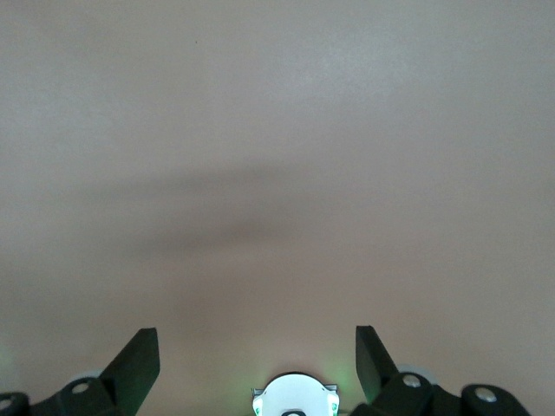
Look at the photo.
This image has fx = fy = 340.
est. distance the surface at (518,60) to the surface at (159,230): 68.5 cm
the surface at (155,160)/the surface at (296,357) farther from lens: the surface at (296,357)
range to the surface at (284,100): 56.9 cm
